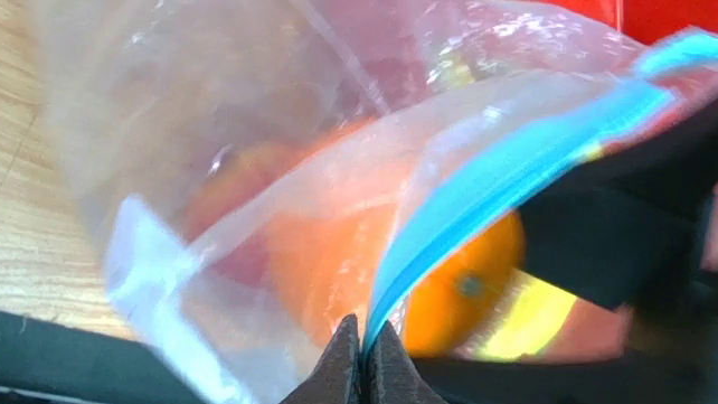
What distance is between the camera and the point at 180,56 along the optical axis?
12.23 inches

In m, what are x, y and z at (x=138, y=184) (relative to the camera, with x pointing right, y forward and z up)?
(-0.092, 0.306, 0.007)

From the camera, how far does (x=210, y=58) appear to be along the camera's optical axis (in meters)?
0.31

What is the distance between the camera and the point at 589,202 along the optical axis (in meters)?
0.21

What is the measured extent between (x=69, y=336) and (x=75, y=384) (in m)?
0.03

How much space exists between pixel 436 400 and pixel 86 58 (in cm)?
24.9

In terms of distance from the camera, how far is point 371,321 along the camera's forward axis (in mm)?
133

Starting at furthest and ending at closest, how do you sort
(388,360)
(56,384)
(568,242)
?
(56,384), (568,242), (388,360)

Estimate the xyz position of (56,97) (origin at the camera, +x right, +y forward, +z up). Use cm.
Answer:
(-12.3, 29.8, 4.2)

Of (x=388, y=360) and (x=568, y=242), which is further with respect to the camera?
(x=568, y=242)

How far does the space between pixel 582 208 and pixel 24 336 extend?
24.5cm

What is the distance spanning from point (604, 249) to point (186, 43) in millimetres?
193

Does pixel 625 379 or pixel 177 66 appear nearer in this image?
pixel 625 379

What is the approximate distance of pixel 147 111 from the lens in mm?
309

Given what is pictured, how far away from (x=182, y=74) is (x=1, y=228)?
97 mm

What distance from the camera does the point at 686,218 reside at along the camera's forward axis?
0.644 feet

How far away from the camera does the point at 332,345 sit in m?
0.13

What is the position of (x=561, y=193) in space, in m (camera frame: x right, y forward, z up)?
(0.059, 0.212, 0.002)

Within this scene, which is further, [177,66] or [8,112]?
[177,66]

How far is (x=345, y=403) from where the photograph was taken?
98mm

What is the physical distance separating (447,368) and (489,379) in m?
0.01

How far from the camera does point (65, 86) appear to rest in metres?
0.30

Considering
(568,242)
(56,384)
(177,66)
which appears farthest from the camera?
(56,384)
